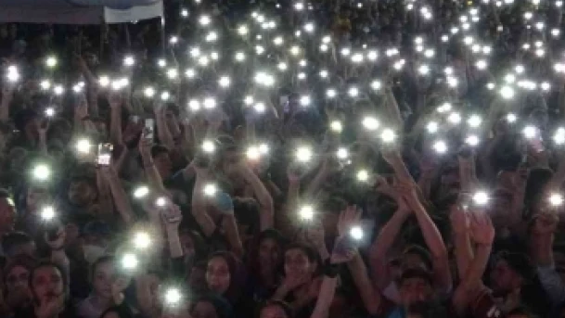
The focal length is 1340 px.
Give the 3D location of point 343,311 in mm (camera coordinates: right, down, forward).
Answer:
(272, 675, 5959)

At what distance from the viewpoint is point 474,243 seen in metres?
6.57

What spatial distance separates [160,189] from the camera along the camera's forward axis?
8.13 metres

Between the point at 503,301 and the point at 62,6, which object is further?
the point at 62,6

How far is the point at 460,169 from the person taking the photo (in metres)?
7.97

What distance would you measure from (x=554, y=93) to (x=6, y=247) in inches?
280

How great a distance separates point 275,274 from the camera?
22.2 ft

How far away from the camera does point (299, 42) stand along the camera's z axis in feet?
57.3

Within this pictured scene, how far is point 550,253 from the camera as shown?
6.72 metres

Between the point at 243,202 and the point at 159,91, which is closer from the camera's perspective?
the point at 243,202

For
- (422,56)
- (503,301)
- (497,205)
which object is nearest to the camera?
(503,301)

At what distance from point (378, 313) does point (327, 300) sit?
765 millimetres

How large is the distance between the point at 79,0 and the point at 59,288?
843cm

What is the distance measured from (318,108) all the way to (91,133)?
262cm

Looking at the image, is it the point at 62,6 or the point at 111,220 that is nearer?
the point at 111,220

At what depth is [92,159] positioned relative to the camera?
924 centimetres

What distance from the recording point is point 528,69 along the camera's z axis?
47.0 ft

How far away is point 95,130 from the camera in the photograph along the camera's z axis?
10.2 meters

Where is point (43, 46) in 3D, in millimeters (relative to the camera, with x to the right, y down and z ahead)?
(-2981, -1397, 16590)

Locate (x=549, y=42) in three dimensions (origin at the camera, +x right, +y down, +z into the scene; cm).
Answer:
(365, -160, 1822)

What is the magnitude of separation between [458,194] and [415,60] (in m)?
6.82

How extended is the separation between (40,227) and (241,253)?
1.20 meters

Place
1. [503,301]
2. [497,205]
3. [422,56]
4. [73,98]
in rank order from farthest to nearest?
[422,56], [73,98], [497,205], [503,301]
